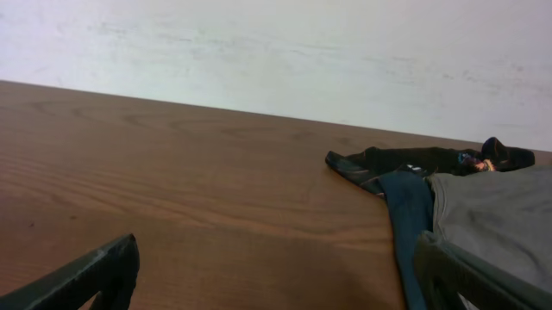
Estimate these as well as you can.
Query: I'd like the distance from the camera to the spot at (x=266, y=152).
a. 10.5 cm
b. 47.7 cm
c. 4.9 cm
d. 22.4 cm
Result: b. 47.7 cm
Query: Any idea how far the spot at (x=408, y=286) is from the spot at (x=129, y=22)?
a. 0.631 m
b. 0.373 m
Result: a. 0.631 m
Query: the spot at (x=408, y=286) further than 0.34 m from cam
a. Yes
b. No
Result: b. No
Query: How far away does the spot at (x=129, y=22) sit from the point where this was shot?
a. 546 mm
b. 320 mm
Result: a. 546 mm
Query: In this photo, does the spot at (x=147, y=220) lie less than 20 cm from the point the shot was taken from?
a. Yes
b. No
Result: b. No
